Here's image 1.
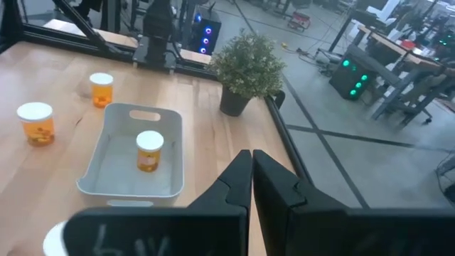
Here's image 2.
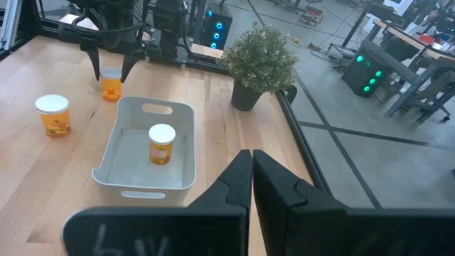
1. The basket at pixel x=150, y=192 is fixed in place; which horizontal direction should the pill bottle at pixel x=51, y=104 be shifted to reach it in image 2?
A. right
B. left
A
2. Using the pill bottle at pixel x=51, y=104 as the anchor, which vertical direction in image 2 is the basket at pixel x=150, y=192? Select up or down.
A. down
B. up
A
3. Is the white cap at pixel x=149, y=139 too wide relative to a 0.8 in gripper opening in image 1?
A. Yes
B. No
A
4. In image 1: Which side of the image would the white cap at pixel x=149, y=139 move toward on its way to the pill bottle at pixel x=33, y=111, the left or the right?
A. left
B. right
A
